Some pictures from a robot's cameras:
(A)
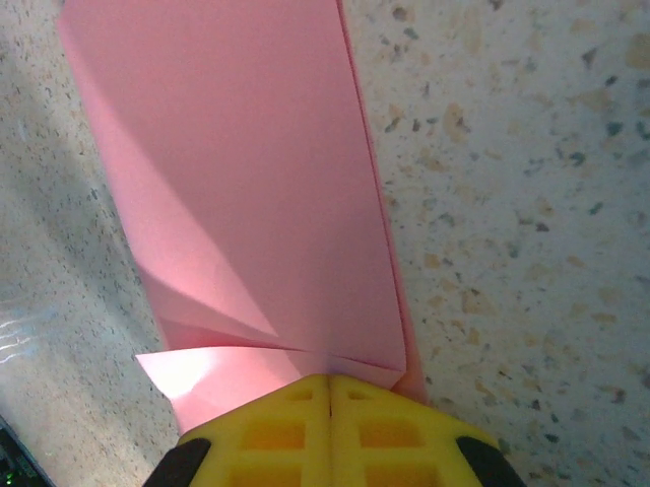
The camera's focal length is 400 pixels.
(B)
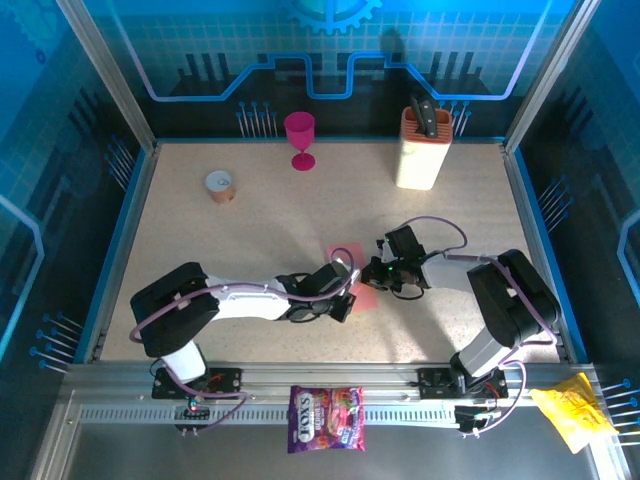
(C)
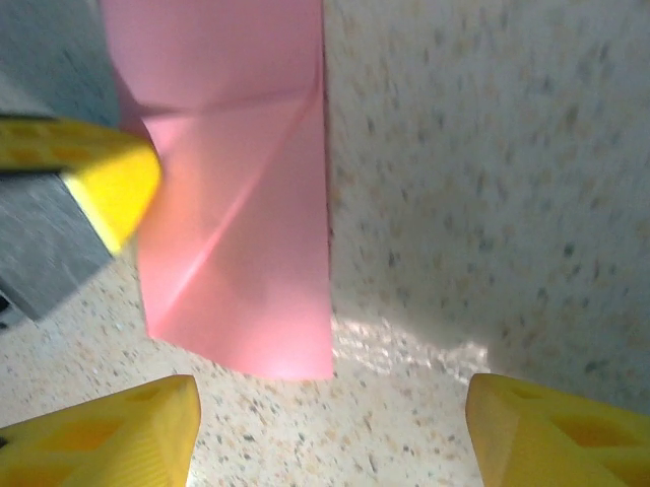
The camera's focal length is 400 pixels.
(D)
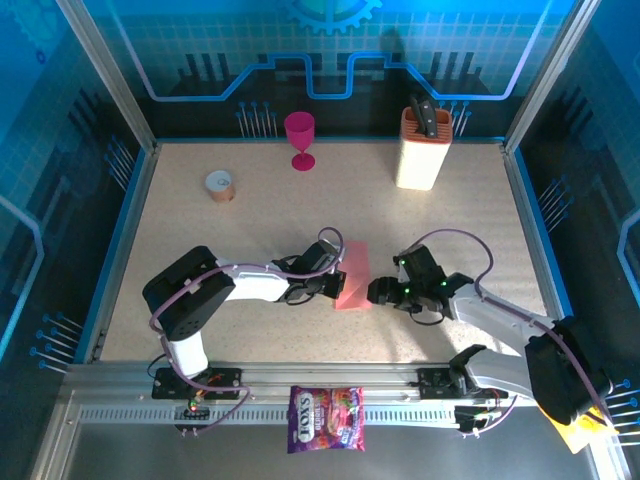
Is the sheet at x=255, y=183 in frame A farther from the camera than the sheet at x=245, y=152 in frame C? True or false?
False

